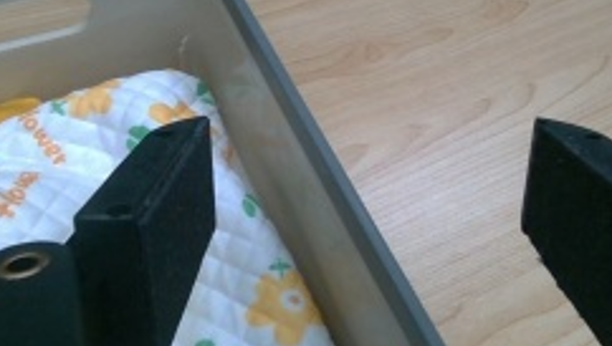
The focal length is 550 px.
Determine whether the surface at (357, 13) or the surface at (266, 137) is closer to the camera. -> The surface at (266, 137)
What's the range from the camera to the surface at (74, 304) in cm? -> About 6.2 centimetres
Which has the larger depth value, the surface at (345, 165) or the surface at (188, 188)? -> The surface at (345, 165)
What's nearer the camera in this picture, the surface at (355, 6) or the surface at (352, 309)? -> The surface at (352, 309)
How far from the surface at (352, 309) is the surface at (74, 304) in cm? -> About 14.6 centimetres
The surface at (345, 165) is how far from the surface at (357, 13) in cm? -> About 11.5 centimetres
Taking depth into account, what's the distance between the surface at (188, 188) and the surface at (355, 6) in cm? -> About 28.7 centimetres
